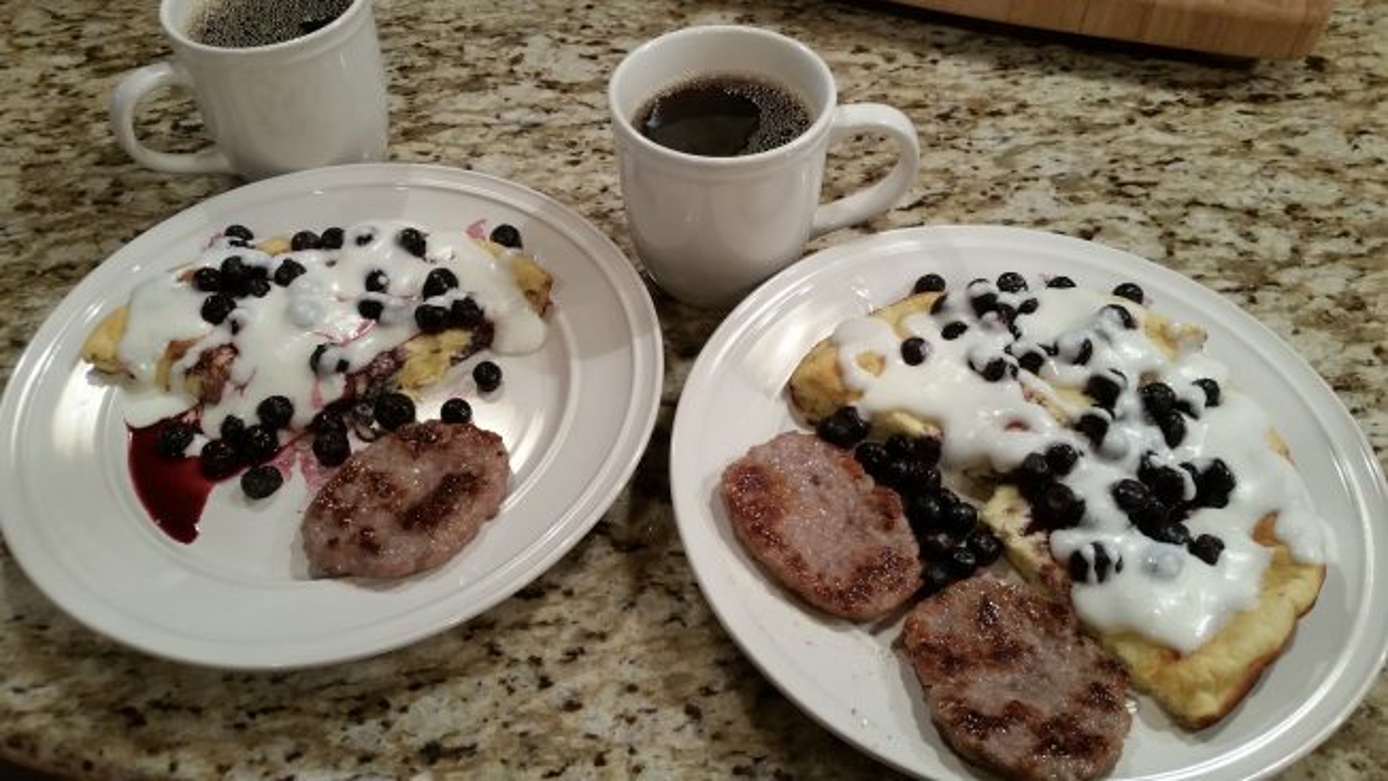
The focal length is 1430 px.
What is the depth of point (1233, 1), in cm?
68.2
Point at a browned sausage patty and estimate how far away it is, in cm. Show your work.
Position in the image: (405, 501)
Endpoints: (307, 554), (505, 447)
Size in pixels = sqrt((505 - 307)**2 + (554 - 447)**2) = 225 px
Actual size ~ 7.7 cm
Depth = focal length * actual size / size in pixels = 1430 * 7.7 / 225 = 48.9 cm
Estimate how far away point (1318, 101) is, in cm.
70.6
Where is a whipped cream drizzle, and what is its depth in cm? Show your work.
Position in the image: (1029, 426)
Endpoints: (850, 320), (1318, 558)
Size in pixels = sqrt((1318 - 850)**2 + (558 - 320)**2) = 525 px
Actual size ~ 18.6 cm
Depth = focal length * actual size / size in pixels = 1430 * 18.6 / 525 = 50.7 cm
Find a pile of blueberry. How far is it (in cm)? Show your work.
Position in the image: (920, 499)
Endpoints: (841, 407), (978, 567)
Size in pixels = sqrt((978 - 841)**2 + (567 - 407)**2) = 211 px
Actual size ~ 7.2 cm
Depth = focal length * actual size / size in pixels = 1430 * 7.2 / 211 = 48.8 cm
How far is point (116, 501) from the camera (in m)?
0.501
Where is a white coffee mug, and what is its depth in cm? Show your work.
Position in the image: (744, 192)
Endpoints: (626, 209), (895, 109)
Size in pixels = sqrt((895 - 626)**2 + (209 - 109)**2) = 287 px
Actual size ~ 11.0 cm
Depth = focal length * actual size / size in pixels = 1430 * 11.0 / 287 = 54.8 cm
